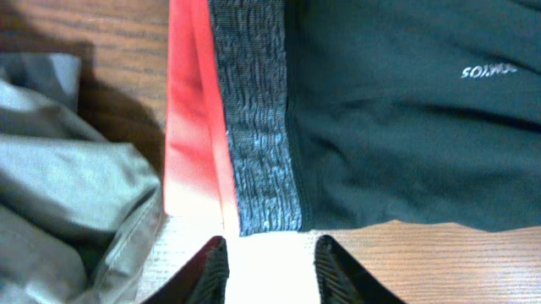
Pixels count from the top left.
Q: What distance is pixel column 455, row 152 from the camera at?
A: 0.183 m
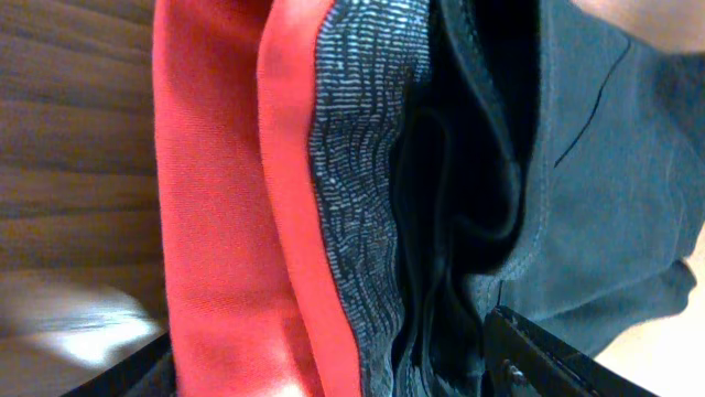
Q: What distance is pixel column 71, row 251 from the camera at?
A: 0.076 m
